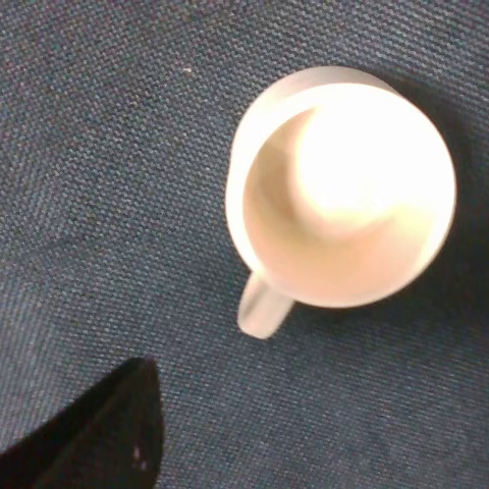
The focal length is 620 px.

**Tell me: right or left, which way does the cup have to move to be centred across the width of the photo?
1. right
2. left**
2.

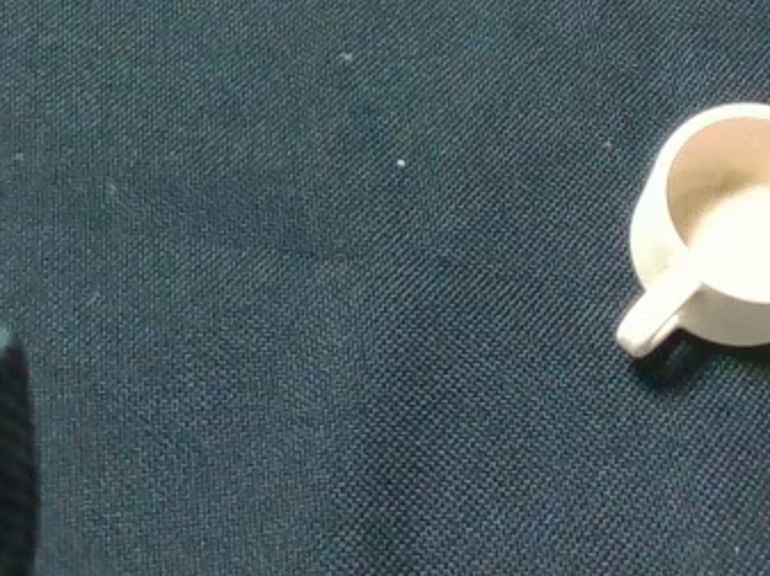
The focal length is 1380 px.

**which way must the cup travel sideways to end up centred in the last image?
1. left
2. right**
1.

